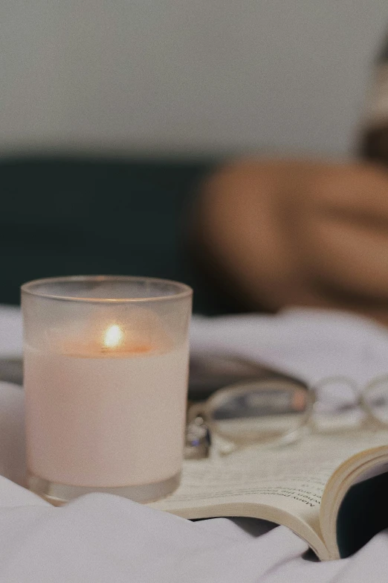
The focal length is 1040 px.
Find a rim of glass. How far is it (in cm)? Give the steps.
Pixel: (102, 278)
Endpoints: (20, 287), (191, 290)
Span in pixels = sqrt((191 - 20)**2 + (290 - 287)**2) = 171 px
Physical span ~ 7.8 cm
Distance from the camera = focal length * physical span / span in pixels = 1040 * 7.8 / 171 = 47.4 cm
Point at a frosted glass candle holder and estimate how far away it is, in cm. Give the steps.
Pixel: (104, 386)
Endpoints: (102, 491), (108, 276)
Span in pixels = sqrt((108 - 102)**2 + (491 - 276)**2) = 215 px
Physical span ~ 9.2 cm
Distance from the camera = focal length * physical span / span in pixels = 1040 * 9.2 / 215 = 44.5 cm
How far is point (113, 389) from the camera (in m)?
0.439
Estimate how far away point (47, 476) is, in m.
0.448
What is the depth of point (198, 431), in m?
0.525
